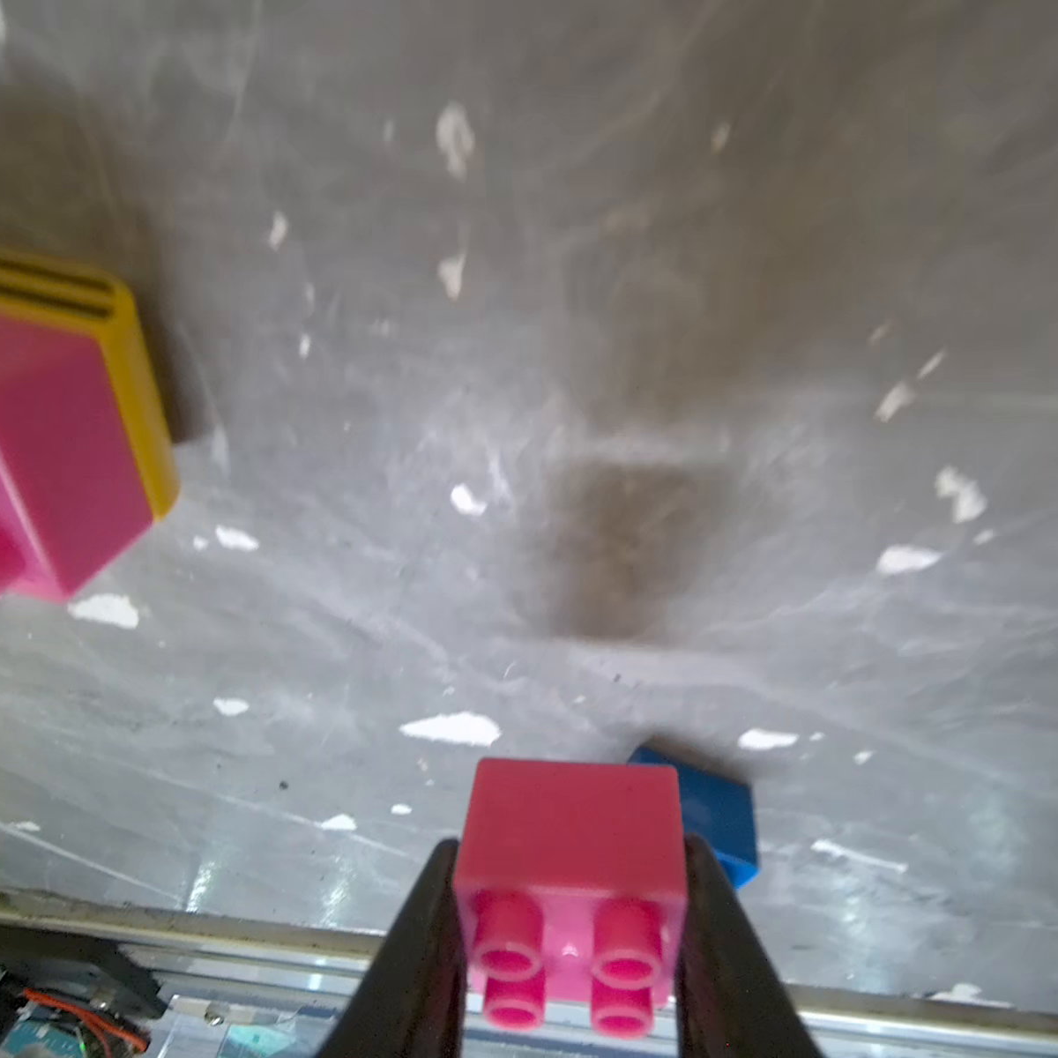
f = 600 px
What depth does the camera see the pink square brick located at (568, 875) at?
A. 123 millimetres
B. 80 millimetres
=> B.
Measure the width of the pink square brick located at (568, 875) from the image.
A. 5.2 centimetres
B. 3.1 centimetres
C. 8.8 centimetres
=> B.
